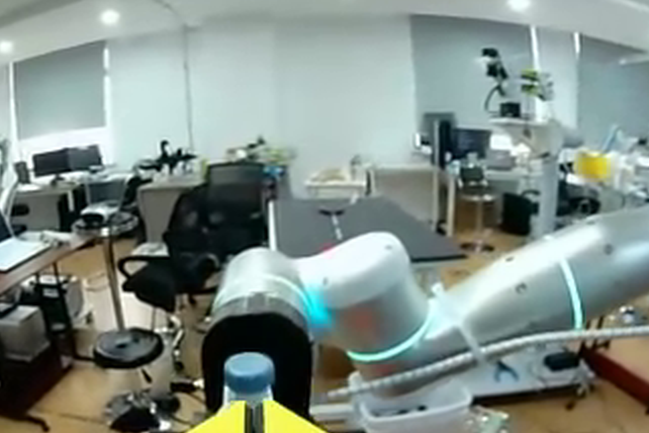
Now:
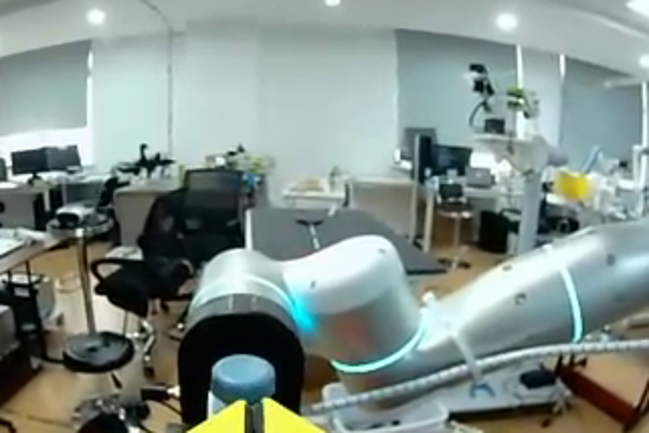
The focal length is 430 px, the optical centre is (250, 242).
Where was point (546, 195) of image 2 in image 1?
[566, 176]
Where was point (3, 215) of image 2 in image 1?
[27, 217]
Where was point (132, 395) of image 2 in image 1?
[162, 389]
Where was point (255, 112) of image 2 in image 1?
[273, 103]
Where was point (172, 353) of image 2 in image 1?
[198, 347]
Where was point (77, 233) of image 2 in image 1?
[103, 232]
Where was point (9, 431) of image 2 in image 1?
[42, 430]
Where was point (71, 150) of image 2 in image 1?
[92, 150]
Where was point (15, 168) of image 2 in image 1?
[37, 171]
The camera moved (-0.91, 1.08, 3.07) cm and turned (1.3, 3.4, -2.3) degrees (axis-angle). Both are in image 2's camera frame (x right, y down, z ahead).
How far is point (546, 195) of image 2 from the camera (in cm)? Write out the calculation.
In image 1: (566, 176)
Lens distortion: too large to triangulate
Depth by eye ~ 373.8 cm
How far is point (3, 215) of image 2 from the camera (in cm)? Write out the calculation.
In image 1: (27, 217)
Lens distortion: too large to triangulate
Depth by eye ~ 459.9 cm
